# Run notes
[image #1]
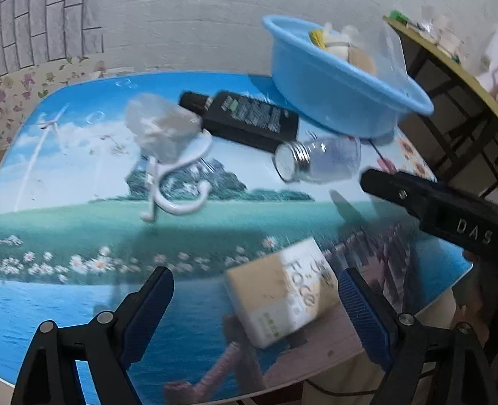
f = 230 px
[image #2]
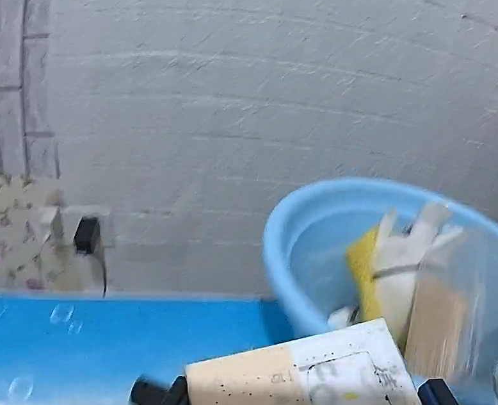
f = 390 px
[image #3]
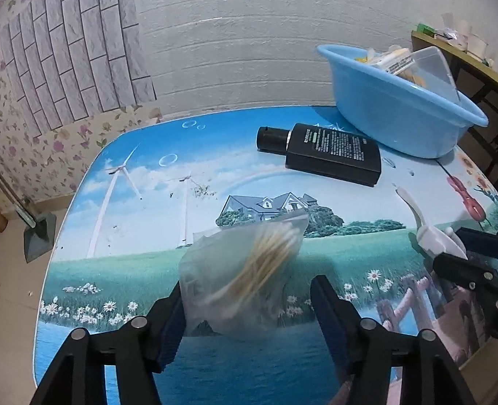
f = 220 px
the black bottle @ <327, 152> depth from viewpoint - 0.184 m
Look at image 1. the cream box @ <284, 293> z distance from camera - 0.118 m
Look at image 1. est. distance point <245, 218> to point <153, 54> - 0.684 m
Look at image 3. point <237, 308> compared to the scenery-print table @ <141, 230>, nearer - Point <237, 308>
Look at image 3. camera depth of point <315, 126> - 0.215 m
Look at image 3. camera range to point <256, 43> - 0.545 m
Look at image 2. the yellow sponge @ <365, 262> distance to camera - 0.249 m
